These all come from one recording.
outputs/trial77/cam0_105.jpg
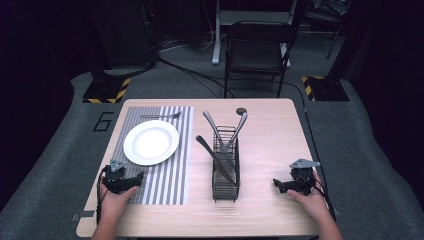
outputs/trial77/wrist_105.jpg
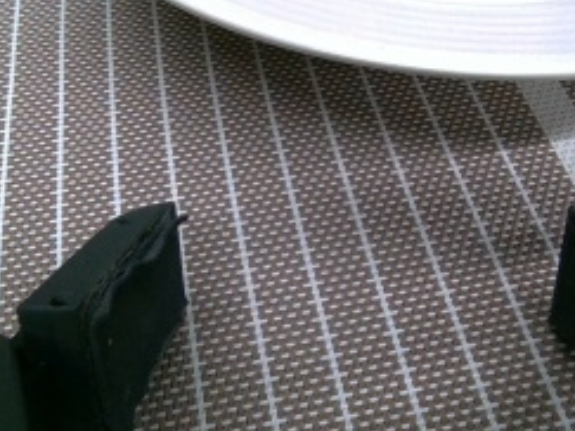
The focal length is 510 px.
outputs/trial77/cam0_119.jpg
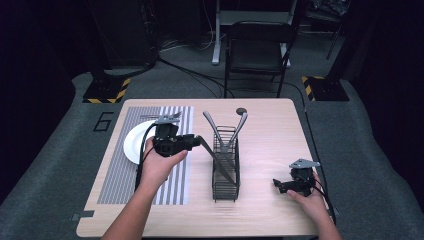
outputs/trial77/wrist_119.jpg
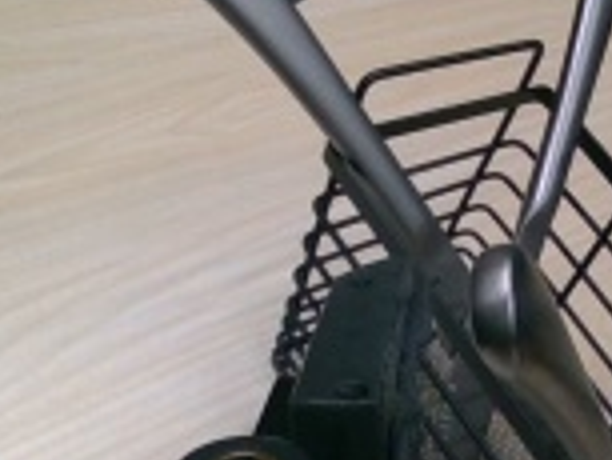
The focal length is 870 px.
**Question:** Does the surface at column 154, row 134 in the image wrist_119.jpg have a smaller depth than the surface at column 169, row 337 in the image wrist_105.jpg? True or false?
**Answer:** false

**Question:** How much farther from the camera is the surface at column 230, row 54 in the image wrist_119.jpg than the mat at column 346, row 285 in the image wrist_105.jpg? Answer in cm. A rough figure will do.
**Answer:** 33 cm

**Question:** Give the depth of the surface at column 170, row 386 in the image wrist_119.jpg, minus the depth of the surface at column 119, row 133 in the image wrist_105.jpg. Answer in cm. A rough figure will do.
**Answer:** 19 cm

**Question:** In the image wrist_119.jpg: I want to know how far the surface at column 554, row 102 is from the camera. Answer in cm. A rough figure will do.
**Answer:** about 24 cm

